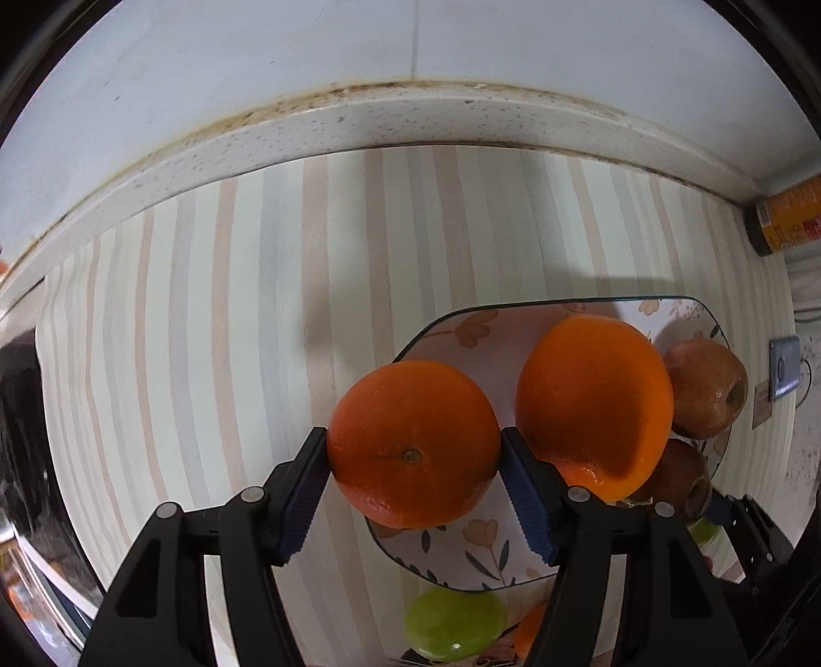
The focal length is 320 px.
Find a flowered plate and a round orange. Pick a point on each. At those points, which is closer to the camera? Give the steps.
Flowered plate: pixel (477, 339), depth ~ 14.7 cm
Round orange: pixel (414, 443), depth ~ 8.9 cm
Depths: 8.9 < 14.7
Closer: round orange
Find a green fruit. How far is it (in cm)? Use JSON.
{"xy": [437, 619], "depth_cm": 12.5}
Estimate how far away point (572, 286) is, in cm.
18.1
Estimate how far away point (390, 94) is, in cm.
14.0
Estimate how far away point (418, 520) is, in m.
0.09
